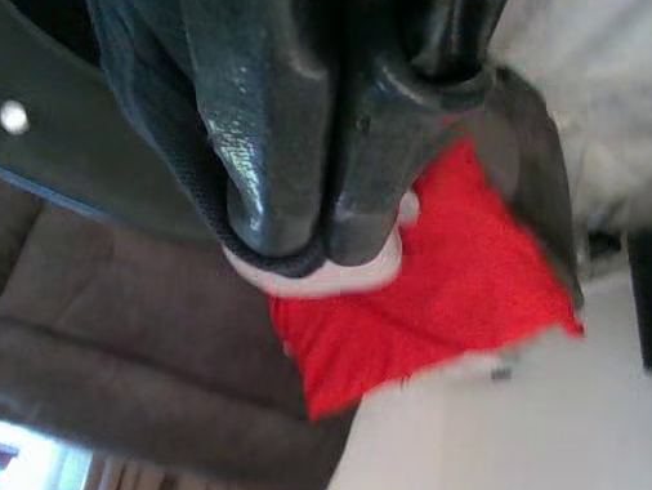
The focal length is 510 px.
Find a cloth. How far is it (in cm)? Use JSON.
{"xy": [474, 288], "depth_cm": 77.6}
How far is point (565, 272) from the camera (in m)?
0.809
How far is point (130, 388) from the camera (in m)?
1.020
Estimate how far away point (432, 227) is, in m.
0.764
